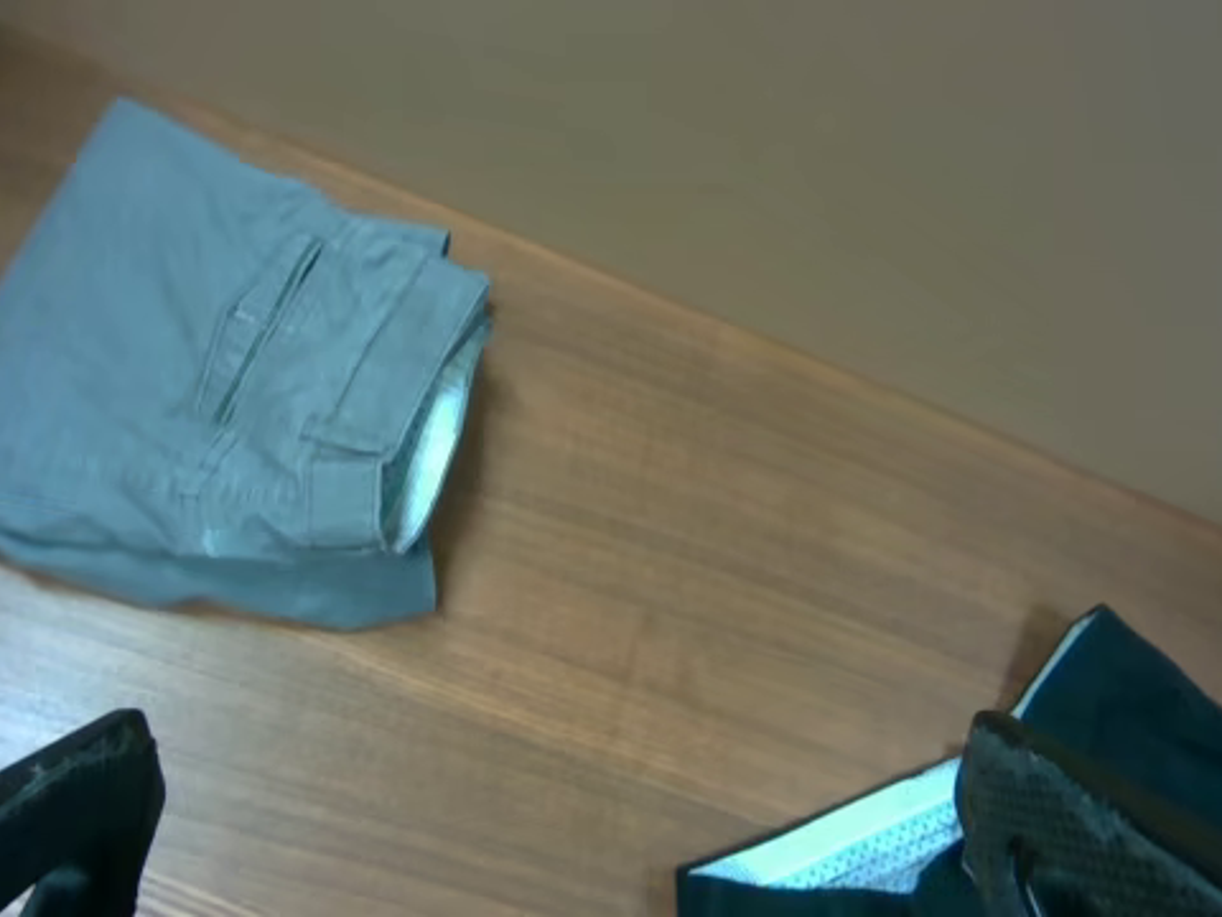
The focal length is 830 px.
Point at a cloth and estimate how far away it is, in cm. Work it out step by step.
Pixel: (227, 334)
Endpoints: (160, 601), (295, 182)
Apparent span = √((295 − 160)² + (601 − 182)²) = 440 px
Physical span ≈ 25.3 cm
Distance = focal length × physical span / apparent span = 830 × 25.3 / 440 = 47.7 cm
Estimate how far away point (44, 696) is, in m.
0.402
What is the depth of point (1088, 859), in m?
0.074
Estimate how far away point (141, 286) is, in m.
0.455
